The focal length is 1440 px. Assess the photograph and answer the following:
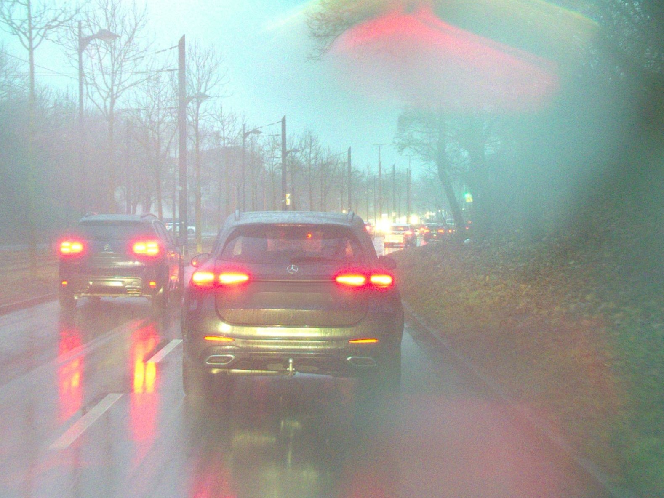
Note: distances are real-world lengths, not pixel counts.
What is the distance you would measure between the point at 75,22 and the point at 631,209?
1305cm

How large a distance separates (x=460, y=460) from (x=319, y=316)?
5.08 feet

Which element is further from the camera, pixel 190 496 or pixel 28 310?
pixel 28 310

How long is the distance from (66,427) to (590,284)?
9302 mm

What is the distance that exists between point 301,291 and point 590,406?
2393 mm

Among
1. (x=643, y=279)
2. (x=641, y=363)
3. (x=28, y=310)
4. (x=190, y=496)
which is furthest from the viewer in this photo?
(x=28, y=310)

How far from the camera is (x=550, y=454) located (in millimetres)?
9703

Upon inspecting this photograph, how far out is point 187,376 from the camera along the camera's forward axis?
11155 millimetres

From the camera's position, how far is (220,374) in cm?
1120

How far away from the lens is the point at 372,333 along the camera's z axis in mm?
11230

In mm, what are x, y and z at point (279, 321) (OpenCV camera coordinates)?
(-407, 560, 11248)

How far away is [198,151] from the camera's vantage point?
1116cm

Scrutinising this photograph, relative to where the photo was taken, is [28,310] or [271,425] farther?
[28,310]

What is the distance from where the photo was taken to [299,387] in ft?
36.6

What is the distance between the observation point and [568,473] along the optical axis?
9.09m

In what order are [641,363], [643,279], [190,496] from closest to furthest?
[190,496]
[641,363]
[643,279]

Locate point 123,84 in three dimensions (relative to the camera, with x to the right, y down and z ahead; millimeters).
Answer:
(-5899, -4626, 40651)

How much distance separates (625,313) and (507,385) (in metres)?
2.61

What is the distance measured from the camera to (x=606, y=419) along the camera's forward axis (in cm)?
996

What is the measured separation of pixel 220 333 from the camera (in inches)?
441

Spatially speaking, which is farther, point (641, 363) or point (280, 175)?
point (641, 363)

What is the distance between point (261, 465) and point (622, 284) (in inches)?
310

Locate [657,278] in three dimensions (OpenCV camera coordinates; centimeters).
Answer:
(356, 33, 1582)
